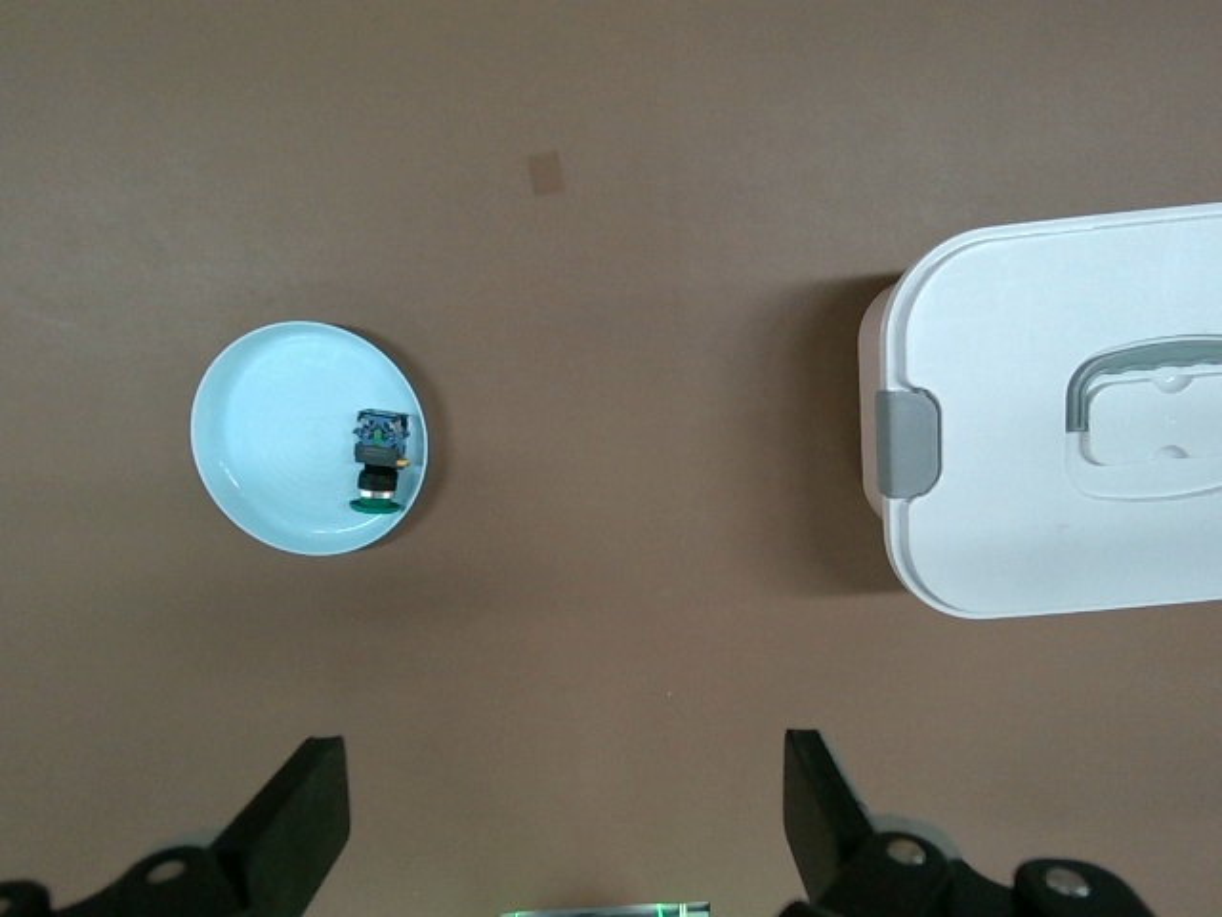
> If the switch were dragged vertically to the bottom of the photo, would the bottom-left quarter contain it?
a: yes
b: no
a
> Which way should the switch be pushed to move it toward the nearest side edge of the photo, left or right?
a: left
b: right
a
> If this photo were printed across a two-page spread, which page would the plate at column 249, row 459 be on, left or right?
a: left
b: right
a
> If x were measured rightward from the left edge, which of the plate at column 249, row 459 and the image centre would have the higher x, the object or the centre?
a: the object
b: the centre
b
